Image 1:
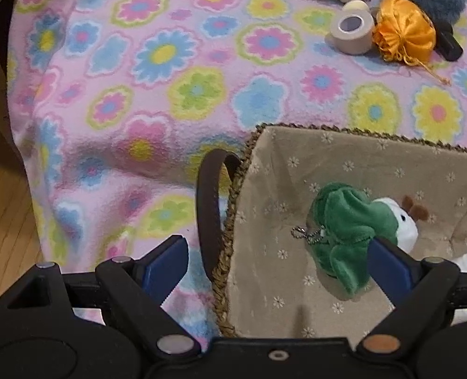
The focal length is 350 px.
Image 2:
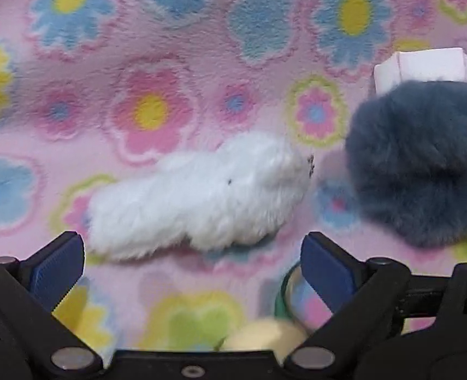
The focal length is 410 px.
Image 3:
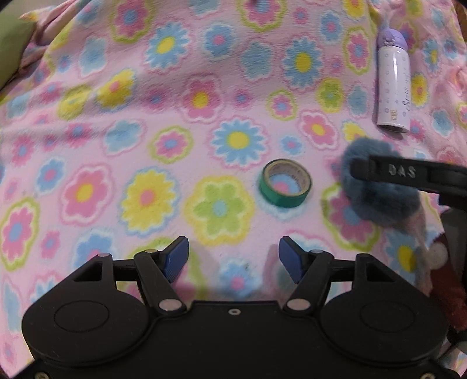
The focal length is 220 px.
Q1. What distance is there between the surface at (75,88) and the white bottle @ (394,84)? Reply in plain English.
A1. I'd say 48.8 centimetres.

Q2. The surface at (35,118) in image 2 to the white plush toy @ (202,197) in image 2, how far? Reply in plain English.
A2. ~12.8 centimetres

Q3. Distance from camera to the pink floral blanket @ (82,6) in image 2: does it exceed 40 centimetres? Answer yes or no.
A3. no

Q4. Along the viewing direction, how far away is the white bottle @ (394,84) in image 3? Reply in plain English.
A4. 25.5 centimetres.

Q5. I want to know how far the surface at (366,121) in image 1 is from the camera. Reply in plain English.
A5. I'd estimate 28.1 centimetres.

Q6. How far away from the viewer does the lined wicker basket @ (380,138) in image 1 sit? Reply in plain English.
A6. About 26.6 centimetres.

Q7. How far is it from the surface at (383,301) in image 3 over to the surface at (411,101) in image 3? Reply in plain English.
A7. approx 41.8 centimetres

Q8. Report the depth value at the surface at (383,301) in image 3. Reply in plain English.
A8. Estimated at 5.2 centimetres.

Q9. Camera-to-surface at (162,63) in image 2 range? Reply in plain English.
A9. That's 24.3 centimetres.

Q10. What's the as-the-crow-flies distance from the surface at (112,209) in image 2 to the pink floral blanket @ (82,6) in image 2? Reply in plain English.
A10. Just about 12.9 centimetres.

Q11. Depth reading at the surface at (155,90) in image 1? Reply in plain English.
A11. Maybe 30.9 centimetres.

